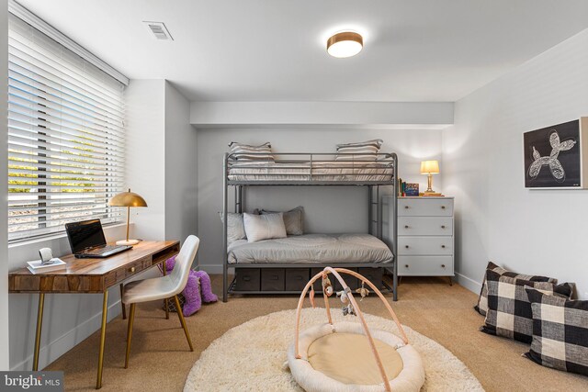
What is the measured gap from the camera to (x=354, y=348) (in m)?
1.95

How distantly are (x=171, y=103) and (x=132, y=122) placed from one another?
46cm

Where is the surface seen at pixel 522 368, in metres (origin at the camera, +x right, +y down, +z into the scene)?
(1.56, 1.18, 2.05)

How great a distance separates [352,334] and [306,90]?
2680mm

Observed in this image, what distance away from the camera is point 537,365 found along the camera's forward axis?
208cm

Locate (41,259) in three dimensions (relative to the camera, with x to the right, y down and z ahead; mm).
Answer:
(-1601, 402, 1902)

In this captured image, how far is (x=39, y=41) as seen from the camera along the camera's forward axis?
2146 millimetres

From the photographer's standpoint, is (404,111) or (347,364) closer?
(347,364)

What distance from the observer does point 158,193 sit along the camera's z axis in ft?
10.4

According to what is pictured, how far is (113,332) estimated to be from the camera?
2543mm

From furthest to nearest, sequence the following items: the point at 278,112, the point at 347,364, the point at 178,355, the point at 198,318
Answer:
1. the point at 278,112
2. the point at 198,318
3. the point at 178,355
4. the point at 347,364

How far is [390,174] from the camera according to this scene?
3492 millimetres

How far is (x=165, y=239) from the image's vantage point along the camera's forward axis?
322cm

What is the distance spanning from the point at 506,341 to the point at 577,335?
551 millimetres

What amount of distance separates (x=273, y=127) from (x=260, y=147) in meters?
0.34

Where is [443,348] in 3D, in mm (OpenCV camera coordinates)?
(1128, 1152, 2264)

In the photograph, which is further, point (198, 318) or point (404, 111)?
point (404, 111)

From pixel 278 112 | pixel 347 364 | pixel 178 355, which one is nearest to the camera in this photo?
pixel 347 364

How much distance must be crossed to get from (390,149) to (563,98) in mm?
2125

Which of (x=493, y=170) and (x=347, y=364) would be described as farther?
(x=493, y=170)

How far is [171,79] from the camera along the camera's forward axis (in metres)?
3.22

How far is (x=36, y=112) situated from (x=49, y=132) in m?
0.16

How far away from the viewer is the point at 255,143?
436cm
